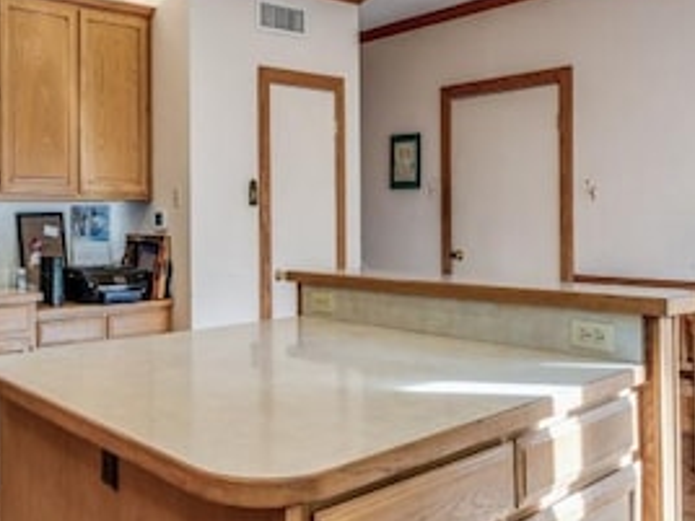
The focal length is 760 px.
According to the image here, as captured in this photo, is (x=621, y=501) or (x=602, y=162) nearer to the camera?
(x=621, y=501)

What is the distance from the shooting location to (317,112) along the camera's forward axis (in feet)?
15.4

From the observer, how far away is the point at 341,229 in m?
4.87

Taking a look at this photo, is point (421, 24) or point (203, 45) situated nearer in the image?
point (203, 45)

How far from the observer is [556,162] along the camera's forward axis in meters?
5.06

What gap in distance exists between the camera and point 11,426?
5.72ft

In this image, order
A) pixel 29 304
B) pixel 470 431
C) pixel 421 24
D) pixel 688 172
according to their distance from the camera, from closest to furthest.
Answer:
pixel 470 431, pixel 29 304, pixel 688 172, pixel 421 24

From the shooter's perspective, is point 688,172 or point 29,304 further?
point 688,172

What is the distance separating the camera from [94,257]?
14.1 ft

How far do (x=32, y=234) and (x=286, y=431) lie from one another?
320 cm

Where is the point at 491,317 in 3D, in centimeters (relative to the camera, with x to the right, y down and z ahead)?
(37, 15, 213)

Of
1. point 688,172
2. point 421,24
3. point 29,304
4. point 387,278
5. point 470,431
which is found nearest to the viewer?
point 470,431

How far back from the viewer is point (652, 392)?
6.09ft

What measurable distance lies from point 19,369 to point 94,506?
0.44 metres

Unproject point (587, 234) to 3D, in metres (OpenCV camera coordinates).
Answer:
(1.44, -0.18, 4.93)

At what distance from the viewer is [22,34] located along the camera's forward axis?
364 centimetres

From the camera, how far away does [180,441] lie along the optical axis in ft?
3.93

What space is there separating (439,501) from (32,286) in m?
3.19

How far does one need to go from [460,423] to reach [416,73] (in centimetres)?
477

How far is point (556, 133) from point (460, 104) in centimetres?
77

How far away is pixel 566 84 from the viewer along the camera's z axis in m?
4.93

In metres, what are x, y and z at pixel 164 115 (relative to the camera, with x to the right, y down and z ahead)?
(-1.04, -0.82, 4.14)

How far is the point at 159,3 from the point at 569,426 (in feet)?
11.3
